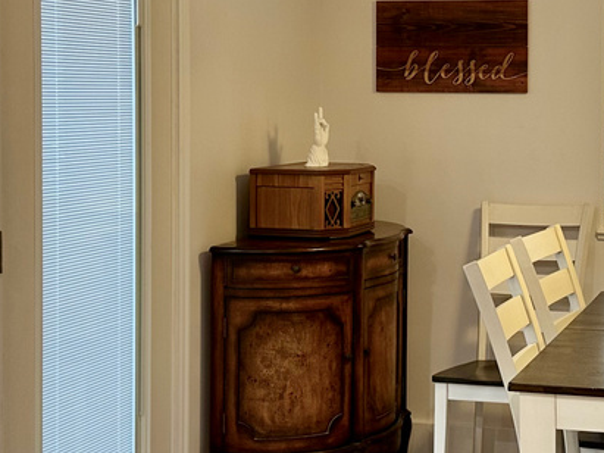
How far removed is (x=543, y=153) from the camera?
15.6 feet

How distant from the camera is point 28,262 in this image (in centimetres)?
330

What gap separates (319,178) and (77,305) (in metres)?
1.00

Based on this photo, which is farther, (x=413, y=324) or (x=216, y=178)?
(x=413, y=324)

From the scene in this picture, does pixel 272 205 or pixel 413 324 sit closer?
pixel 272 205

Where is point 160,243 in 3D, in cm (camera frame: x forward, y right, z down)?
(392, -43, 5)

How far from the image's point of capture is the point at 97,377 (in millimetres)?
3661

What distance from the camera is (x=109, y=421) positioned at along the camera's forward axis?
373cm

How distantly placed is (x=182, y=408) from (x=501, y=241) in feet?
4.63

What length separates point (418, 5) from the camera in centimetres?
487

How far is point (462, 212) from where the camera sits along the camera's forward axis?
16.0 feet

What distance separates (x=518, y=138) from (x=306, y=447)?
4.90 ft

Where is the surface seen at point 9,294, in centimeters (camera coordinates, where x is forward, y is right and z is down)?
(324, -73, 17)

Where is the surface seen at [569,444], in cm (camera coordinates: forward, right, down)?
(345, 75, 61)

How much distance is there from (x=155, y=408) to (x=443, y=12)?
194 cm

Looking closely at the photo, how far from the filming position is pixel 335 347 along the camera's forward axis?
4.14 meters

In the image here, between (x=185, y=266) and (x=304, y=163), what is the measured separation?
782 millimetres

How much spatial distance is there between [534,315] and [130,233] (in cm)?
125

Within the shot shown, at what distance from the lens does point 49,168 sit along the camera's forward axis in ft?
11.0

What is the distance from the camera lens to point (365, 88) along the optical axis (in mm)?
5002
